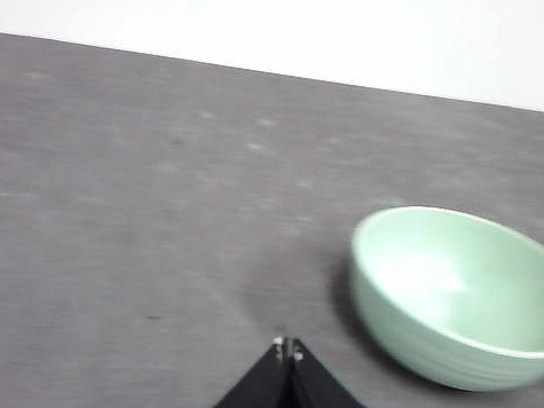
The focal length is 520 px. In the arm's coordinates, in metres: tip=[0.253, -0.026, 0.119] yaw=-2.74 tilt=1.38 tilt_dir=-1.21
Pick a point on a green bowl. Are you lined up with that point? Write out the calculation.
Green bowl: pixel (471, 293)
Spot straight below the gripper: below the picture
Error right in the picture ≈ 0.146 m
Error up in the picture ≈ 0.189 m
Picture right, in the arm's axes = (cos(yaw), sin(yaw)) = (cos(-2.74), sin(-2.74)) = (-0.920, -0.391)
Picture up, in the arm's axes = (-sin(yaw), cos(yaw)) = (0.391, -0.920)
Move = error right * picture right + error up * picture up = 0.146 * (-0.920, -0.391) + 0.189 * (0.391, -0.920) = (-0.060, -0.231) m
Target = tip + move = (0.253, -0.026) + (-0.060, -0.231) = (0.193, -0.257) m
Length of the move = sqrt((-0.060)^2 + (-0.231)^2) = 0.239 m
Lined up (within 0.02 m)? 0.239 >= 0.02, so no
